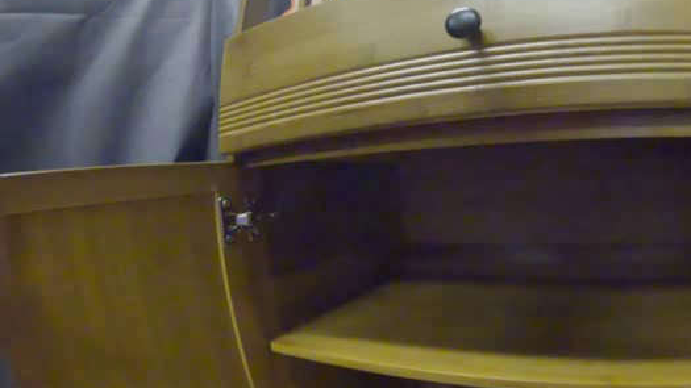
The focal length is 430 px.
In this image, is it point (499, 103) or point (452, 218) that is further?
point (452, 218)

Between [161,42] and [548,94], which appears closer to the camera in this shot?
[548,94]

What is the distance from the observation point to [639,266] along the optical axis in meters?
0.48

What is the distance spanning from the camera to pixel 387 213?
2.239 feet

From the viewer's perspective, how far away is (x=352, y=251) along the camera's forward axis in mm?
603

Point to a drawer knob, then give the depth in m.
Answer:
(463,24), 0.262 m

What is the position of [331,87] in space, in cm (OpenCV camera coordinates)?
(-1.6, -10.0, 34.8)

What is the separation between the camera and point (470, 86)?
274 mm

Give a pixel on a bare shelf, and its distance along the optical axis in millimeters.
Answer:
(544,341), 345 millimeters

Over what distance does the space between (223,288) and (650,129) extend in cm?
41.3

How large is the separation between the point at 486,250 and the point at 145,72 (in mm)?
900

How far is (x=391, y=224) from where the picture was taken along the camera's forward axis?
68.8 cm

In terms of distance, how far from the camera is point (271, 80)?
0.39 metres

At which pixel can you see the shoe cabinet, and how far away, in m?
[537,51], 0.245 m

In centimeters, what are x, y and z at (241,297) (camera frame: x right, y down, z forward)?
(-11.6, 12.0, 43.5)

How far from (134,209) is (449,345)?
33.1cm

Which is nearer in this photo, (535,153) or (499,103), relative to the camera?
(499,103)

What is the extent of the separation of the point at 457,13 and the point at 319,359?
1.224 feet

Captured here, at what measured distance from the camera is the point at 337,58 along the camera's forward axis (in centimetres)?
34.5

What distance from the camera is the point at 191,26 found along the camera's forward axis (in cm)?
99.0
